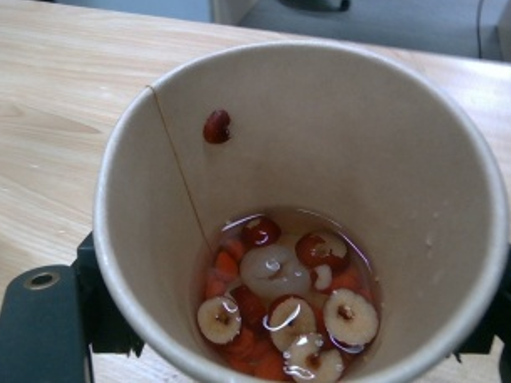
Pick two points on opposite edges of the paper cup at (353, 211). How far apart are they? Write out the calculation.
True size ~ 7.7 cm
Edges: (94, 211), (508, 211)
Size in pixels = 508 - 94 = 414 px
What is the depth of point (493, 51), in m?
1.435
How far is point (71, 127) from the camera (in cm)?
26.9
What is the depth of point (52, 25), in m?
0.387
